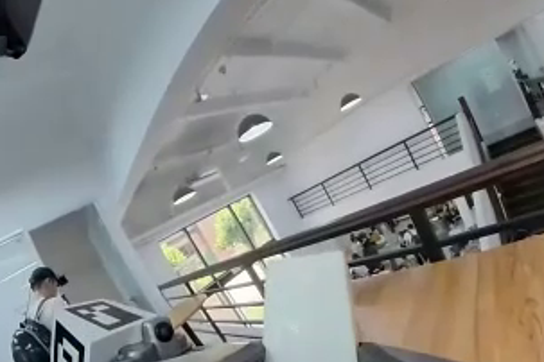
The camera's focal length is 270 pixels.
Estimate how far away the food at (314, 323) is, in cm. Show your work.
Real size ≈ 3.9 cm
Opposite edges: (262, 326), (355, 322)
Size in the image = √((355 − 262)² + (326 − 322)²) = 93 px
Distance = focal length × real size ÷ size in the image = 270 × 3.9 ÷ 93 = 11.3 cm
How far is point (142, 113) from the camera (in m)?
1.690
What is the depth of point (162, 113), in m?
1.624
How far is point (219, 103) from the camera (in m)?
4.061
